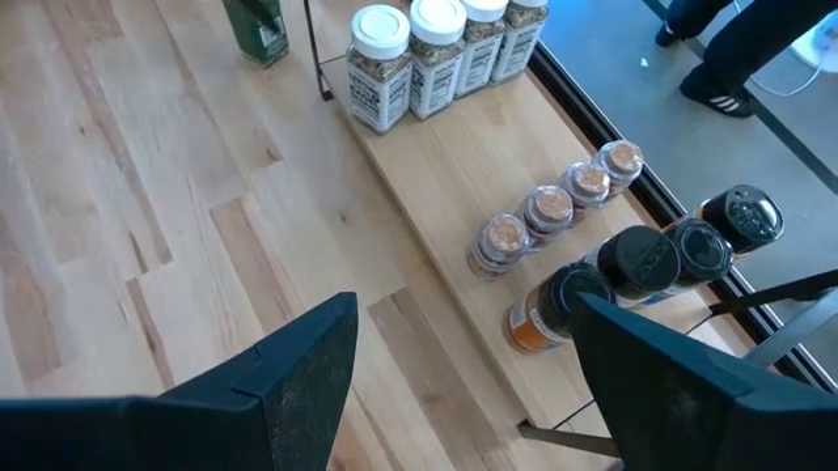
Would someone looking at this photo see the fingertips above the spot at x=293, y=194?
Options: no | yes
no
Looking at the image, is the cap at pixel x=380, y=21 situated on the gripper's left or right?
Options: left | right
left
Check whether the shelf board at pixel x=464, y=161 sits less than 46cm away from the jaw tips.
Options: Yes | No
Yes
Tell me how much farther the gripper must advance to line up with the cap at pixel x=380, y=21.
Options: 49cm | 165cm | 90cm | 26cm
26cm
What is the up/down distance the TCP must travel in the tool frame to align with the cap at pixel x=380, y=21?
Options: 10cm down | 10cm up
10cm up
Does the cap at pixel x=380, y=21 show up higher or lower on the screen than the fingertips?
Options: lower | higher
higher
